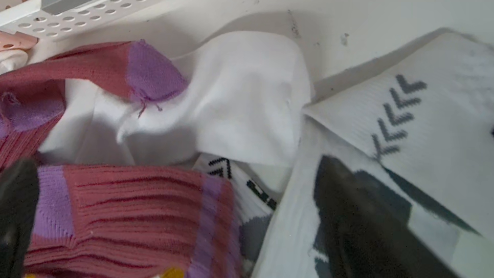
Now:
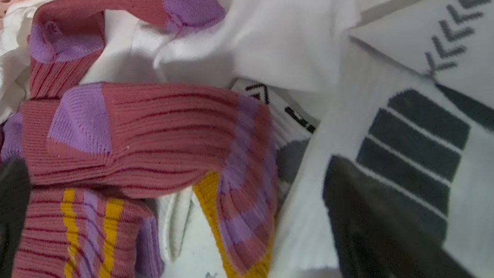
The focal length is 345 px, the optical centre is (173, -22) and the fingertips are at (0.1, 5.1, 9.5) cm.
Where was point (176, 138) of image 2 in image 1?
[141, 230]
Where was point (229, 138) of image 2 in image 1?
[194, 229]
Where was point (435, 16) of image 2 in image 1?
[380, 98]
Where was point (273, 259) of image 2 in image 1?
out of view
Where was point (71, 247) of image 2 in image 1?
out of view
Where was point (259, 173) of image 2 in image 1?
[223, 263]
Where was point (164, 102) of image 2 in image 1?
[129, 186]
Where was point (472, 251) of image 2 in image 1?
out of view
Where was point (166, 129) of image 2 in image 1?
[131, 218]
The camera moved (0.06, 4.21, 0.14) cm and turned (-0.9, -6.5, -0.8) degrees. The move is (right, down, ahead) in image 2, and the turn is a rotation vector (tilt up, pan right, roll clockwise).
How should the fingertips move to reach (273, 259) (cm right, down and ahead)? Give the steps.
Match in image 1: out of view, so can't triangulate
Estimated depth ≈ 17.4 cm
Right of the camera ≈ 5.1 cm
Down from the camera ≈ 13.3 cm
Offset = (right, down, depth) − fingertips = (5.1, 13.3, 17.4) − (0.1, 5.1, 9.5) = (5.0, 8.2, 7.9) cm
Between the fingers? no
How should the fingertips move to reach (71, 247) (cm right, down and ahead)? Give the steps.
Match in image 1: out of view, so can't triangulate
Estimated depth ≈ 23.2 cm
Right of the camera ≈ -6.9 cm
Down from the camera ≈ 16.9 cm
Offset = (right, down, depth) − fingertips = (-6.9, 16.9, 23.2) − (0.1, 5.1, 9.5) = (-7.0, 11.8, 13.7) cm
Between the fingers? no
